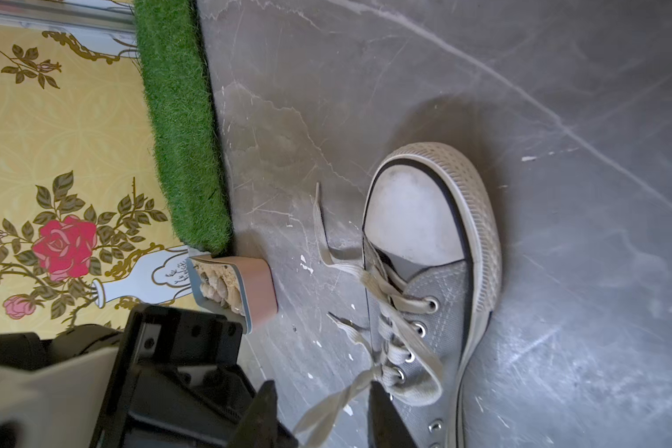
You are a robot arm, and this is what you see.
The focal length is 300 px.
TCP advance needed to reach the shoe at 440,289 = 6.6 cm
lateral correction for the shoe at 440,289 = right
